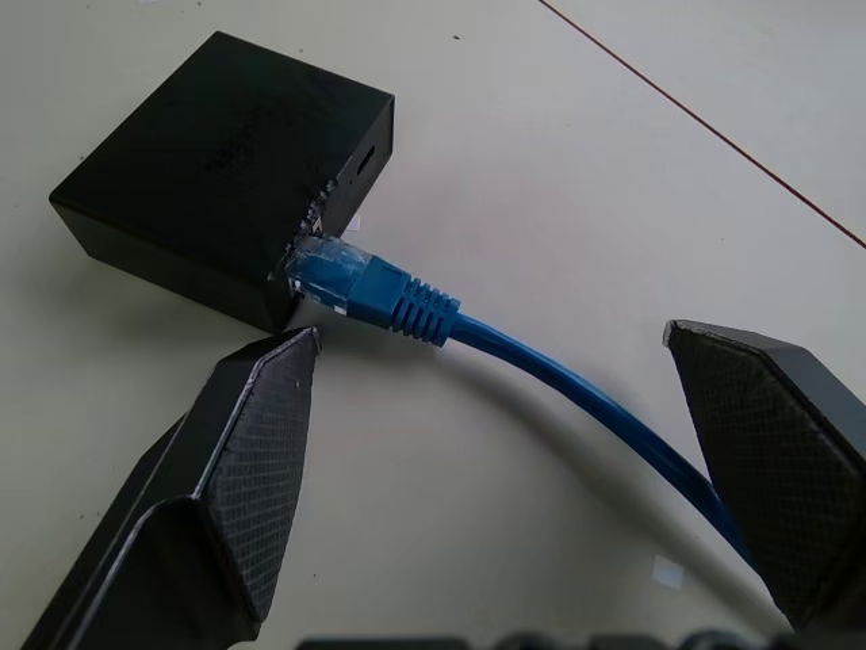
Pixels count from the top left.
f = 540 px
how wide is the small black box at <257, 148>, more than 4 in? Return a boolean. False
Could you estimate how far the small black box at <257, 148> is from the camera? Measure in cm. 10.4 cm
